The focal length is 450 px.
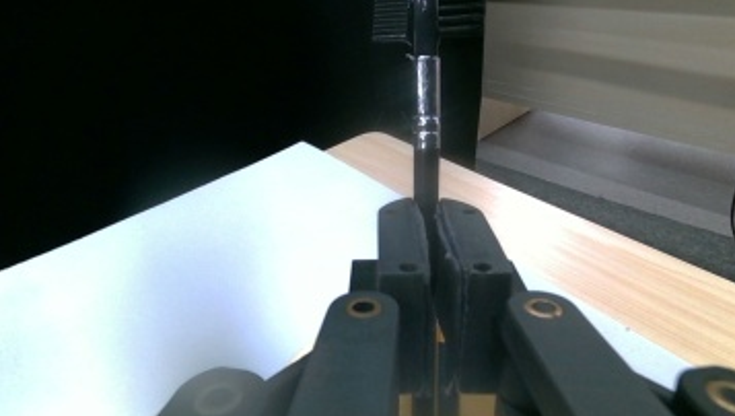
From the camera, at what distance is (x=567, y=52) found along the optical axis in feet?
4.360

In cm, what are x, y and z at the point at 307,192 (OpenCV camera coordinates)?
(-5.7, -1.5, 43.6)

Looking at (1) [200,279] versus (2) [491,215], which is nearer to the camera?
(1) [200,279]

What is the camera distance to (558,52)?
135.5 centimetres

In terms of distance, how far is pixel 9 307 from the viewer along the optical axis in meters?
0.358

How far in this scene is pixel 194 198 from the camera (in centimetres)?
46.0

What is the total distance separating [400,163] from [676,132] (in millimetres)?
1075

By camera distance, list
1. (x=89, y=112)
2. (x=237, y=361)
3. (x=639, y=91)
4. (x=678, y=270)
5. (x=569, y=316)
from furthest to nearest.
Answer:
1. (x=639, y=91)
2. (x=89, y=112)
3. (x=678, y=270)
4. (x=237, y=361)
5. (x=569, y=316)

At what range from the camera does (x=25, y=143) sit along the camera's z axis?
0.814 meters

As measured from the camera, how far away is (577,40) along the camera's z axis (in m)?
1.290

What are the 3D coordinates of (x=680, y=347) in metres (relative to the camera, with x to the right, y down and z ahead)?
(0.188, 0.084, 0.259)

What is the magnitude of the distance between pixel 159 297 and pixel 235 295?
6.1 cm

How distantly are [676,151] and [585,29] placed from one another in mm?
672

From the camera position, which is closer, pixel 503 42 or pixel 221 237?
pixel 221 237

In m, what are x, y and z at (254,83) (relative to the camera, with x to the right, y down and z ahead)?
(-0.244, -0.270, 0.977)

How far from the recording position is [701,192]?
4.527 feet

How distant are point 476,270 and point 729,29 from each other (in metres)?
1.308

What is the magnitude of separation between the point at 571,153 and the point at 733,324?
1567mm

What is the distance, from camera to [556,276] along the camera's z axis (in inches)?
12.61

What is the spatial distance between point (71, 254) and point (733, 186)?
173.5cm

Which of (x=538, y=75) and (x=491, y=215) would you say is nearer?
(x=491, y=215)

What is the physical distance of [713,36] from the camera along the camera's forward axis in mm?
1027

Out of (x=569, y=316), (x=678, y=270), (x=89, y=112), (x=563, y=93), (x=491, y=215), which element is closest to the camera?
(x=569, y=316)
